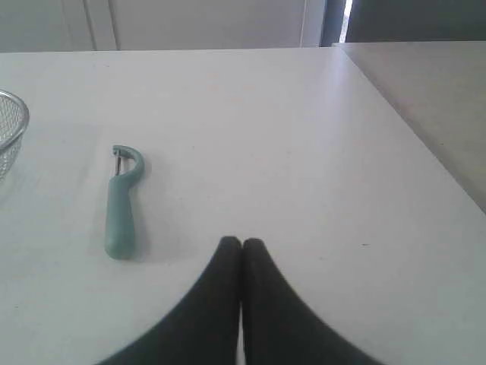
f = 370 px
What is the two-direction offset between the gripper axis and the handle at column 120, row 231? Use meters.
Shift 0.098 m left and 0.087 m down.
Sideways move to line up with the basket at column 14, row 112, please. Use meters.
Something like 0.242 m left.
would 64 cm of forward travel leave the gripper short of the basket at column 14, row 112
No
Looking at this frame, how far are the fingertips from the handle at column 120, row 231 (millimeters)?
216 mm.
